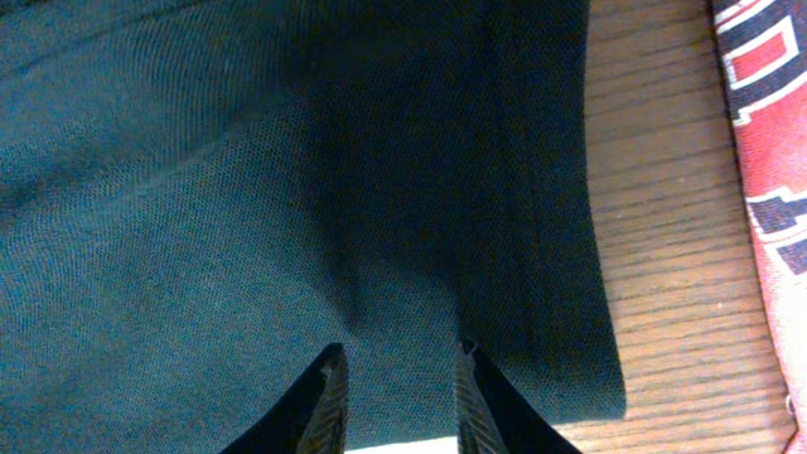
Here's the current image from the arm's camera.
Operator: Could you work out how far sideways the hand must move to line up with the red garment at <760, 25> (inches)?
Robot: Just about 2.8 in to the right.
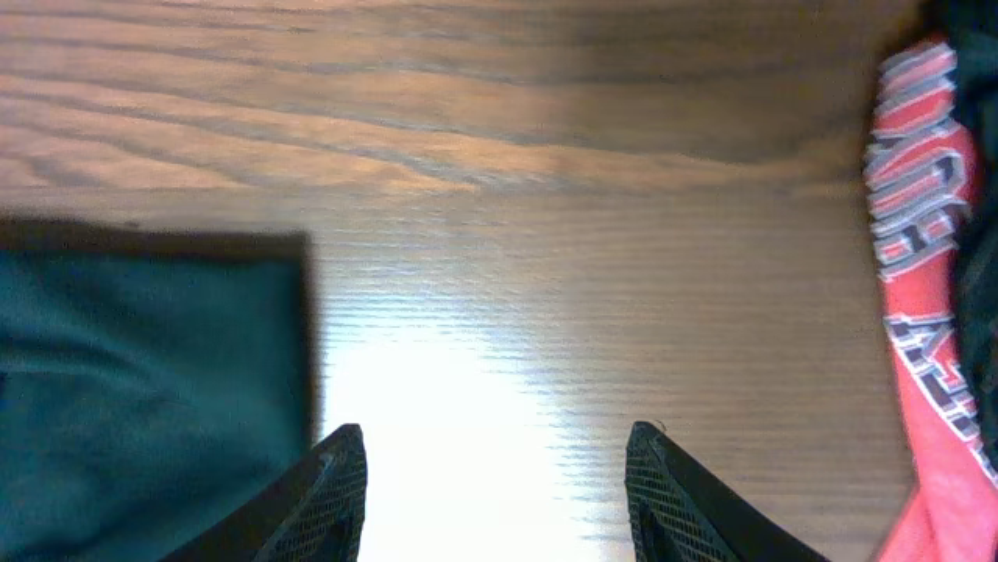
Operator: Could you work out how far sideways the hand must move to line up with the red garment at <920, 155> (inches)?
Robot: Just about 6.9 in to the right.
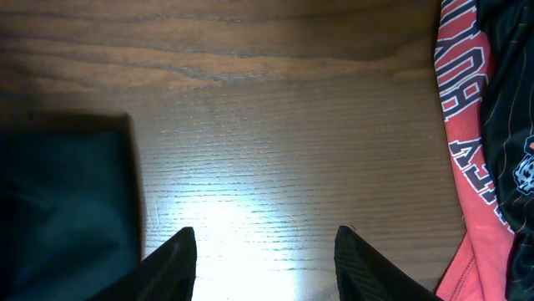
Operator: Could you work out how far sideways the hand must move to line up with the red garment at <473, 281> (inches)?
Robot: Just about 7.4 in to the right.
